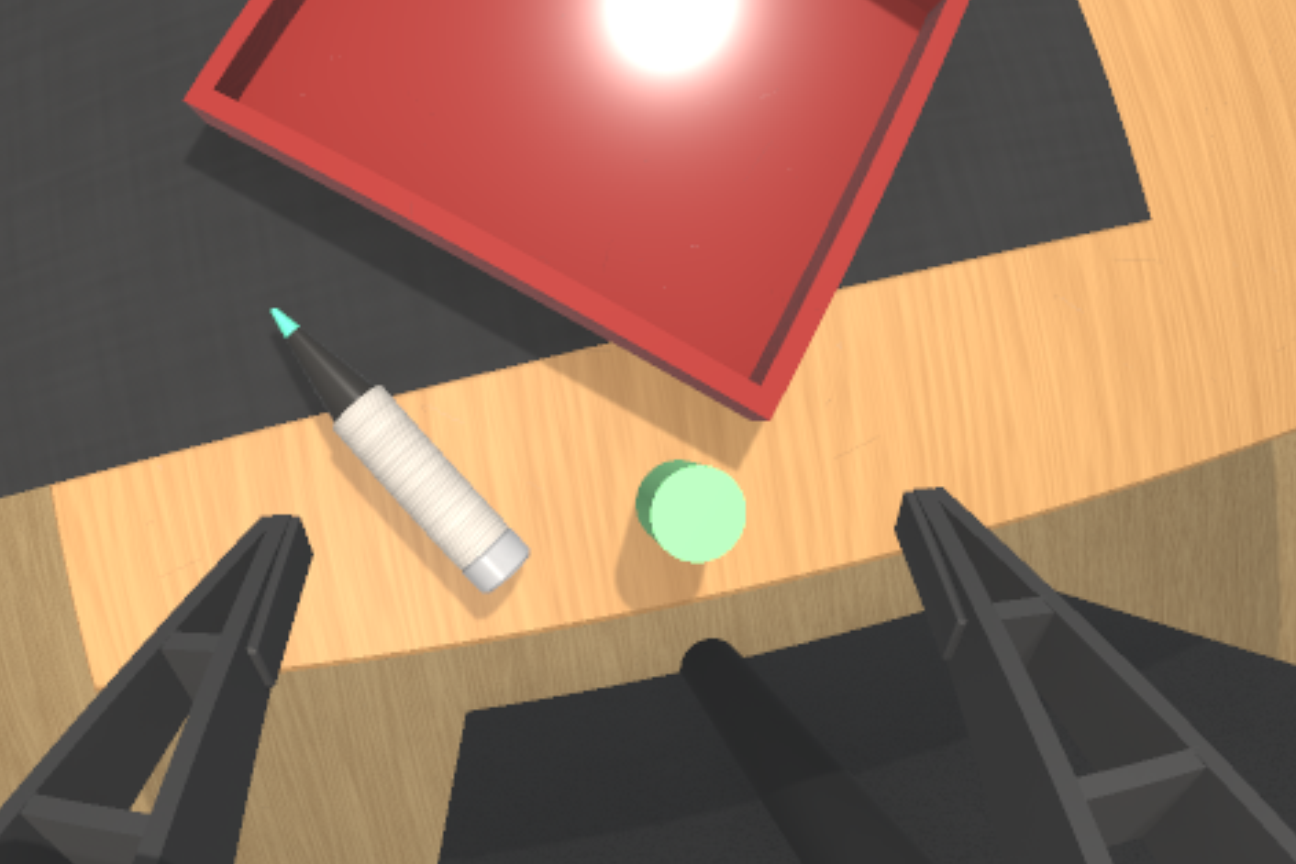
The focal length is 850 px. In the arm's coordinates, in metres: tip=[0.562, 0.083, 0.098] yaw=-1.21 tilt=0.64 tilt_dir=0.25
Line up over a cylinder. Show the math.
Cylinder: at (692, 510)
Going straight down, the gripper lands at: (559, 467)
Offset right in the picture ≈ 0.032 m
Offset up in the picture ≈ -0.011 m
Picture right, in the arm's axes = (cos(yaw), sin(yaw)) = (cos(-1.21), sin(-1.21)) = (0.353, -0.936)
Picture up, in the arm's axes = (-sin(yaw), cos(yaw)) = (0.936, 0.353)
Move = offset right * picture right + offset up * picture up = 0.032 * (0.353, -0.936) + (-0.011) * (0.936, 0.353) = (0.001, -0.034) m
New position = tip + move = (0.562, 0.083) + (0.001, -0.034) = (0.563, 0.049) m
Length of the move = sqrt(0.001^2 + (-0.034)^2) = 0.034 m
Already lined up (within 0.02 m)? 0.034 >= 0.02, so no
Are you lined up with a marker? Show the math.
Marker: at (411, 466)
Going straight down, the gripper lands at: (559, 467)
Offset right in the picture ≈ -0.039 m
Offset up in the picture ≈ 0.003 m
Picture right, in the arm's axes = (cos(yaw), sin(yaw)) = (cos(-1.21), sin(-1.21)) = (0.353, -0.936)
Picture up, in the arm's axes = (-sin(yaw), cos(yaw)) = (0.936, 0.353)
Move = offset right * picture right + offset up * picture up = -0.039 * (0.353, -0.936) + 0.003 * (0.936, 0.353) = (-0.011, 0.038) m
New position = tip + move = (0.562, 0.083) + (-0.011, 0.038) = (0.551, 0.121) m
Length of the move = sqrt((-0.011)^2 + 0.038^2) = 0.040 m
Lined up (within 0.02 m)? 0.040 >= 0.02, so no
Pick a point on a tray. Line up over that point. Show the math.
Tray: at (598, 64)
Going straight down, the gripper lands at: (559, 467)
Offset right in the picture ≈ 0.016 m
Offset up in the picture ≈ 0.117 m
Picture right, in the arm's axes = (cos(yaw), sin(yaw)) = (cos(-1.21), sin(-1.21)) = (0.353, -0.936)
Picture up, in the arm's axes = (-sin(yaw), cos(yaw)) = (0.936, 0.353)
Move = offset right * picture right + offset up * picture up = 0.016 * (0.353, -0.936) + 0.117 * (0.936, 0.353) = (0.115, 0.026) m
New position = tip + move = (0.562, 0.083) + (0.115, 0.026) = (0.677, 0.109) m
Length of the move = sqrt(0.115^2 + 0.026^2) = 0.118 m
Already lined up (within 0.02 m)? 0.118 >= 0.02, so no
